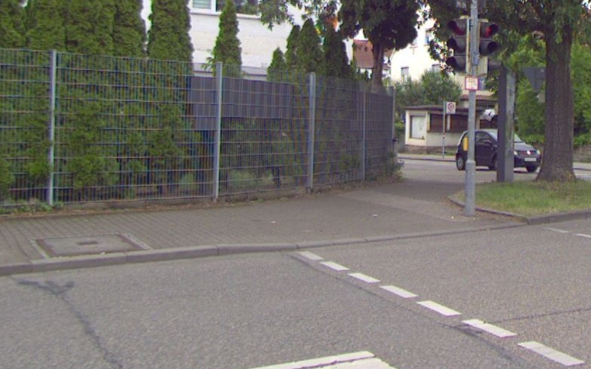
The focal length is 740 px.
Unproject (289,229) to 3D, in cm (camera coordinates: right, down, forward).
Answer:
(-5, 53, 945)

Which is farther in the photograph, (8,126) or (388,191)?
(388,191)

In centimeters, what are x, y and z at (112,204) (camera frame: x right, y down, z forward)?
(-250, 24, 1072)

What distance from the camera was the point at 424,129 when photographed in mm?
46611

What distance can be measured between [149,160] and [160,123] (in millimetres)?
584

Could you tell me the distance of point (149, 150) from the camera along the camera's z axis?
37.9 feet

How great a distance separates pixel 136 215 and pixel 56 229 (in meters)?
1.42

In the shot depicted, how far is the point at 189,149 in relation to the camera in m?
12.1

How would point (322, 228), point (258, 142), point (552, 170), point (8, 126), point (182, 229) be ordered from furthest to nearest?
1. point (552, 170)
2. point (258, 142)
3. point (8, 126)
4. point (322, 228)
5. point (182, 229)

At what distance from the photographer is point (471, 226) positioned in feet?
33.2

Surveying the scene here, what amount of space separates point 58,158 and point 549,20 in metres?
9.06

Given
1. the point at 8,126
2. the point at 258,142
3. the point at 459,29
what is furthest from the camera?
the point at 258,142

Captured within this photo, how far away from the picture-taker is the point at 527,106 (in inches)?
1438

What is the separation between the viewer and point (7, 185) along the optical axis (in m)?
10.7

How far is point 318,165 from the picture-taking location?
571 inches

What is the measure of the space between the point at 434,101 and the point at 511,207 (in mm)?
35848

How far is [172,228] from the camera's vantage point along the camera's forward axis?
359 inches

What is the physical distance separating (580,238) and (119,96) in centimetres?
678

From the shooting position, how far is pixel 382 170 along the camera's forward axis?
58.1ft

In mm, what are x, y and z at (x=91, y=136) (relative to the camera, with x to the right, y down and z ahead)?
(-2859, -686, 10982)

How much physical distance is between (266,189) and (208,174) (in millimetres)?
1277

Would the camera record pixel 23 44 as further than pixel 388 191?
No

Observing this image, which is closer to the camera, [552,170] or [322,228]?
[322,228]
